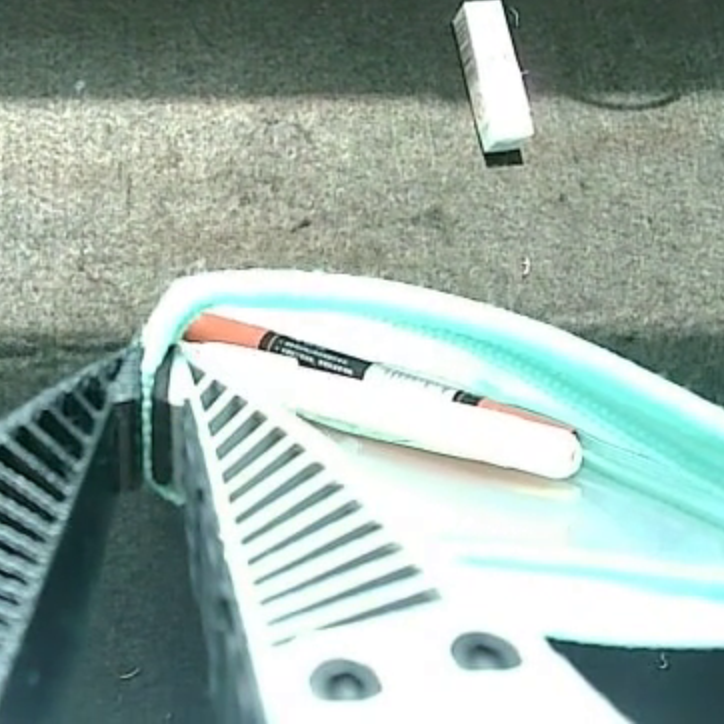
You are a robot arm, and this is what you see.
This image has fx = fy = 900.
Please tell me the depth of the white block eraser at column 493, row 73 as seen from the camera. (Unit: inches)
Approximately 13.3 inches

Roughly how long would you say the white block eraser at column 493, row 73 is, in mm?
Approximately 59 millimeters

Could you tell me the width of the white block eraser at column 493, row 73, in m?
Approximately 0.020 meters

